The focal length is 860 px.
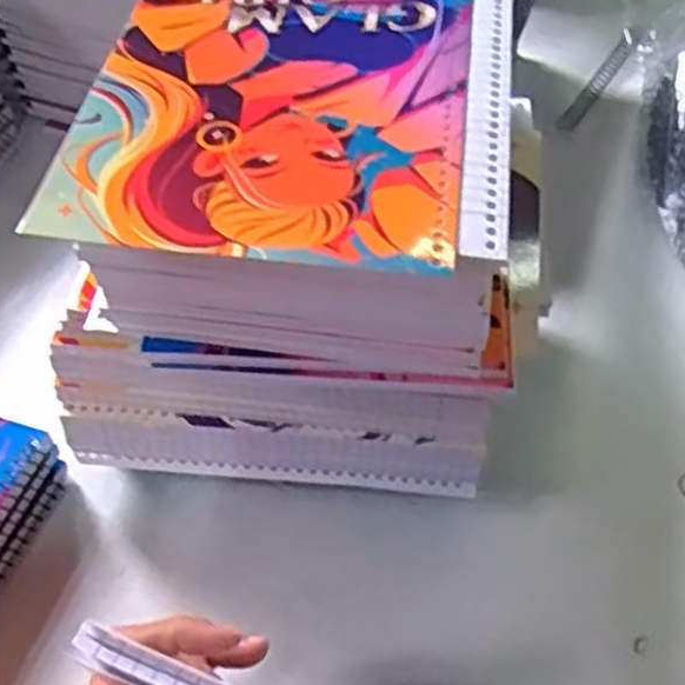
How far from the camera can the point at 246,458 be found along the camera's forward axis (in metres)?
0.41

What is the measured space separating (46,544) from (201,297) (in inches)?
7.14

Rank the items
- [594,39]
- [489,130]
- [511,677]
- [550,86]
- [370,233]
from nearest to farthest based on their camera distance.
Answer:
1. [370,233]
2. [489,130]
3. [511,677]
4. [550,86]
5. [594,39]

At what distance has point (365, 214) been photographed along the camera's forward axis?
0.30 meters

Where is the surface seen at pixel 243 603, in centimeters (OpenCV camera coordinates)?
(-4.6, 12.1, 39.9)

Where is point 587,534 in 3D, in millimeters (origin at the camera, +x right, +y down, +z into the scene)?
(119, 94, 416)

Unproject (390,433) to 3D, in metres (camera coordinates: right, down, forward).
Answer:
(0.022, 0.041, 0.389)

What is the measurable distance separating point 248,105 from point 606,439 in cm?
25.7

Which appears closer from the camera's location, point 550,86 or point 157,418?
point 157,418

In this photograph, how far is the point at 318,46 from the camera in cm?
36.3

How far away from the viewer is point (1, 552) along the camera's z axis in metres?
0.40

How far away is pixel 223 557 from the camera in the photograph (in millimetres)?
413

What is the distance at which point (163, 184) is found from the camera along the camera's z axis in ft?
1.00

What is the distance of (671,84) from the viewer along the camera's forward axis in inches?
21.49

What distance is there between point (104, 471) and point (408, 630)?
0.570ft

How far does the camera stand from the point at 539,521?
41.8cm

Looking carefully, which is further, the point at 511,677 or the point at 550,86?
the point at 550,86

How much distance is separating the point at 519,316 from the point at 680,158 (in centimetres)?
20.7

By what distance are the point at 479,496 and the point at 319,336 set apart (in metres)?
0.14

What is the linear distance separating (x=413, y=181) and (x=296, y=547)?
194 millimetres

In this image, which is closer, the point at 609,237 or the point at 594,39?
the point at 609,237

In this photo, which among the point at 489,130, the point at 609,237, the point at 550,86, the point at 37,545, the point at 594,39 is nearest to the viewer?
the point at 489,130

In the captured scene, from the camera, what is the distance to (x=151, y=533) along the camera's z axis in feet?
1.39
